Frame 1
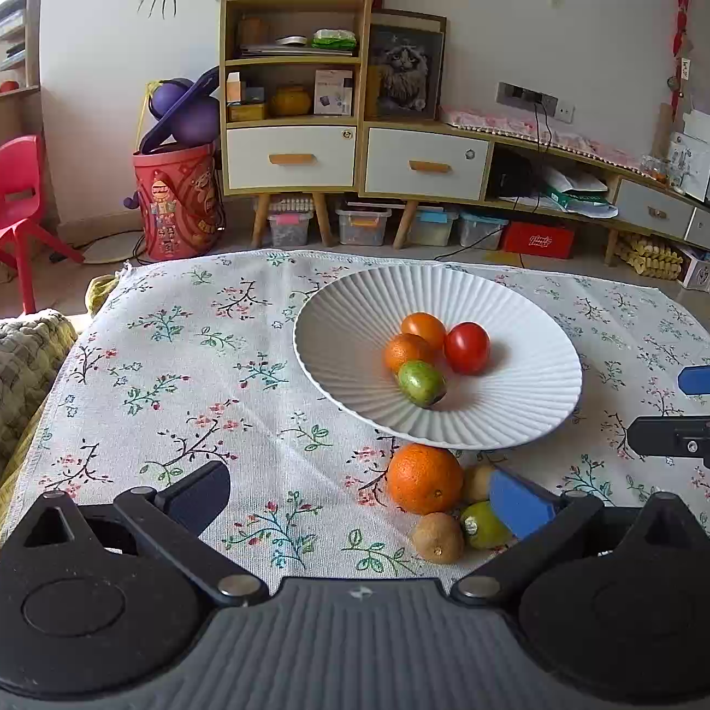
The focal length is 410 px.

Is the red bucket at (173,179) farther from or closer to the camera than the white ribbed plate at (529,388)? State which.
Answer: farther
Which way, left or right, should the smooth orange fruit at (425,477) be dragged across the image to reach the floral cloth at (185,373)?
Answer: left
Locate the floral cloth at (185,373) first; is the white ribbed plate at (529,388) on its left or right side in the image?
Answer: right
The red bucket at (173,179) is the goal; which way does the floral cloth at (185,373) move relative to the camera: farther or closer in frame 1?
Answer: farther
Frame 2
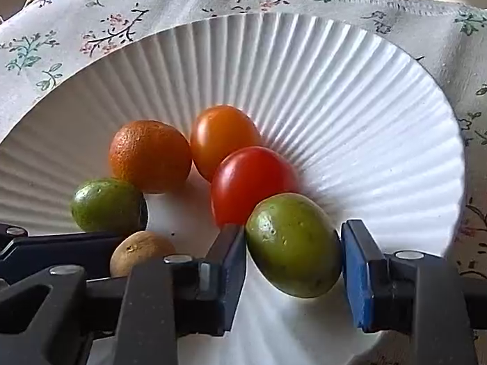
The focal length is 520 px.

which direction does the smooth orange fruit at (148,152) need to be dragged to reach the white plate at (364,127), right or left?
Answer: right
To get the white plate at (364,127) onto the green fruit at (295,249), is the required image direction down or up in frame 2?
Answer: down
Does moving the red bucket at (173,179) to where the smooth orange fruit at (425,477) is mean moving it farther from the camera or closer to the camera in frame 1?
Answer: closer
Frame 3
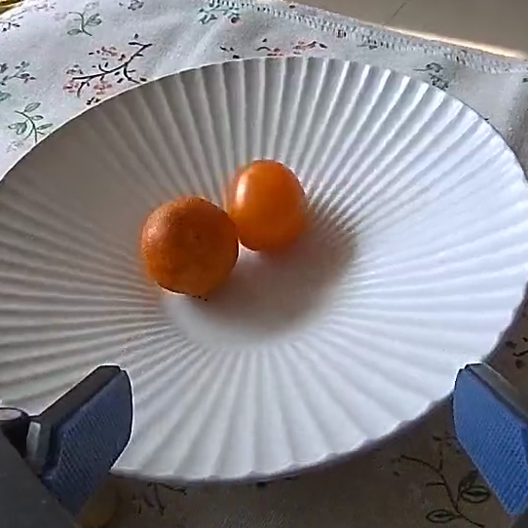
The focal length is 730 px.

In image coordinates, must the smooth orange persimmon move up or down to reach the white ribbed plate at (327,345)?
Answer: down
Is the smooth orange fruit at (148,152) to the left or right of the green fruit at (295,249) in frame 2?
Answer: left
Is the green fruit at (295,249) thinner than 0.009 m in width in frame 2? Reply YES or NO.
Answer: NO
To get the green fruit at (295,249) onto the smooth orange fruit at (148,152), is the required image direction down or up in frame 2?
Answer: up
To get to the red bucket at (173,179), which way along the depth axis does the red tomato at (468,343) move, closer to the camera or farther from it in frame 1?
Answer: farther
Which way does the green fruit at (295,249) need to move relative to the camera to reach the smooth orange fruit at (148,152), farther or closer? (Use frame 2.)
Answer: farther
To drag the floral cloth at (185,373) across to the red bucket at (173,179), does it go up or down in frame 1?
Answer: up
